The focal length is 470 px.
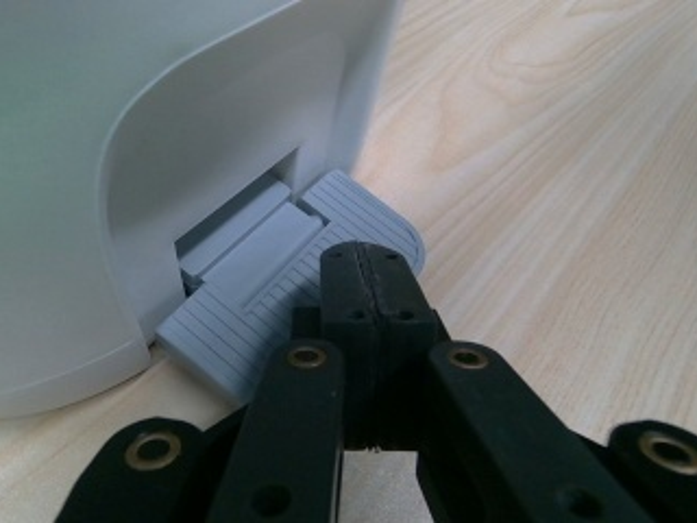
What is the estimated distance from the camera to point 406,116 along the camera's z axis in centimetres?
18.5

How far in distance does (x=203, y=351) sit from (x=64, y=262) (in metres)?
0.042

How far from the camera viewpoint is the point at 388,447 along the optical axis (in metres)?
0.081

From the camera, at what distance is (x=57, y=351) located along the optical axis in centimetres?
8.0

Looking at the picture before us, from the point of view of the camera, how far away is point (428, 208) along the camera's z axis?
15.7cm

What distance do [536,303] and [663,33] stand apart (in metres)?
0.214

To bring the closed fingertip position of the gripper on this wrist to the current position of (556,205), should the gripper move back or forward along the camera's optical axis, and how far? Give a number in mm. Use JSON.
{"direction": "forward", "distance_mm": 52}

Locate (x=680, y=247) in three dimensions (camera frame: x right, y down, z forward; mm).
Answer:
(110, -5, 163)

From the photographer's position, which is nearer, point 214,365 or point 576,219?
point 214,365

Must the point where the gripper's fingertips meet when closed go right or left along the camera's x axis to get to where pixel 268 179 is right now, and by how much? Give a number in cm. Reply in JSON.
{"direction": "left", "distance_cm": 2.4}

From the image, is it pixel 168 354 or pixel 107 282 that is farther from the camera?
pixel 168 354

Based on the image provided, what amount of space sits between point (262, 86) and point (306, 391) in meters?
0.049

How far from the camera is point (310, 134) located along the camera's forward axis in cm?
11.4

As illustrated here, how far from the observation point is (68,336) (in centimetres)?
7.8

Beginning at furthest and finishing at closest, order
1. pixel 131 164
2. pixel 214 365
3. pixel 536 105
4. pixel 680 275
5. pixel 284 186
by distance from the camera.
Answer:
pixel 536 105 > pixel 680 275 > pixel 284 186 > pixel 214 365 > pixel 131 164

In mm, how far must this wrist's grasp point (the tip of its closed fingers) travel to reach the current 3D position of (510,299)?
51

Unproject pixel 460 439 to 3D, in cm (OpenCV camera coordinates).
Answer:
(1.4, 2.3, 6.1)

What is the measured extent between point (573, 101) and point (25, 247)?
0.705 feet

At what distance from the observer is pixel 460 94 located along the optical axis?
200mm

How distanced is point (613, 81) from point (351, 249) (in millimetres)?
190

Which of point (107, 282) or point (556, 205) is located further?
point (556, 205)

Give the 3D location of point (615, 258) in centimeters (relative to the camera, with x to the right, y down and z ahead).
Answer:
(8.5, -0.1, 15.6)

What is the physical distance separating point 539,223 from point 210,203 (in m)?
0.112

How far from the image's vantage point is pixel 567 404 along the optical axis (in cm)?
12.2

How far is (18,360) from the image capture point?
0.077 meters

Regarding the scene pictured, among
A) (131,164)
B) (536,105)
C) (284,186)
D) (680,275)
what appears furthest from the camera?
(536,105)

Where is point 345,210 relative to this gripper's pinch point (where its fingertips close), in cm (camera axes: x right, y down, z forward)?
(-0.3, -2.2, 1.6)
